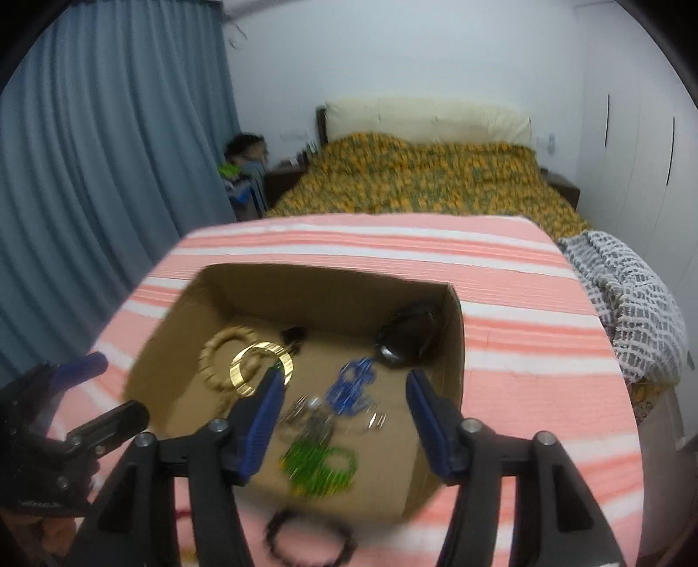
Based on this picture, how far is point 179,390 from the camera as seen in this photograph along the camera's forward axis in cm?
27.2

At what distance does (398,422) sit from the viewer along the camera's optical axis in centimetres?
23.0

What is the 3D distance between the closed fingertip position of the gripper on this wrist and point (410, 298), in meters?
0.138

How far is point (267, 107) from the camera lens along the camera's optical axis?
6.132 ft

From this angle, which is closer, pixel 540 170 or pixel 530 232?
pixel 530 232

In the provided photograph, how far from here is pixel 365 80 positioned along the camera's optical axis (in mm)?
1567

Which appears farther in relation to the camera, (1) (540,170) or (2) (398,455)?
(1) (540,170)

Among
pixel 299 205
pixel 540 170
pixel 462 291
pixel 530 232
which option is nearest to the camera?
pixel 462 291

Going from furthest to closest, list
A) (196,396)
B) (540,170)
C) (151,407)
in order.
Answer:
(540,170)
(196,396)
(151,407)

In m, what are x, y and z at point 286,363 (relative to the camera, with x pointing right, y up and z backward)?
(-0.064, -0.071, -0.294)

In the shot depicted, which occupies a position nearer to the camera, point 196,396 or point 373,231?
point 196,396

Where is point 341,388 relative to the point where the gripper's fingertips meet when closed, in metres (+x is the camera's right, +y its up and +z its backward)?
(-0.003, -0.052, -0.134)

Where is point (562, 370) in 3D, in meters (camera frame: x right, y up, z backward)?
(0.260, -0.082, -0.230)

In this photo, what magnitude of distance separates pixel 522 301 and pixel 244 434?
378 millimetres

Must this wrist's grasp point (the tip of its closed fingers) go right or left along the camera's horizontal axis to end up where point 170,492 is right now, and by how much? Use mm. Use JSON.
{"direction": "left", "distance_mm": 59}

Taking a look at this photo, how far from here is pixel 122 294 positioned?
42.84 inches

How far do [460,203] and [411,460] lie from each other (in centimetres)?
130.6

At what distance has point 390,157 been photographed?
1.617m

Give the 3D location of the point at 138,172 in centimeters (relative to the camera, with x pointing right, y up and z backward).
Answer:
(-117.8, 73.8, -106.3)

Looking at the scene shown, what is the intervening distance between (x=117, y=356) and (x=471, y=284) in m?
0.591

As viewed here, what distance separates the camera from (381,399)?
0.250 meters

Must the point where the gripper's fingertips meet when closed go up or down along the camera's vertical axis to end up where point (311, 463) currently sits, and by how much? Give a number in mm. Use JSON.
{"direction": "down", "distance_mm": 107}

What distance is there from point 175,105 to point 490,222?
188.0cm

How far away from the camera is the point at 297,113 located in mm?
1880

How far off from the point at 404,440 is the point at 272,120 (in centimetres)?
257.6

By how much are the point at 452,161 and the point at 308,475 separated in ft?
6.280

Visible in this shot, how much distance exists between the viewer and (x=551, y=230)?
0.945 meters
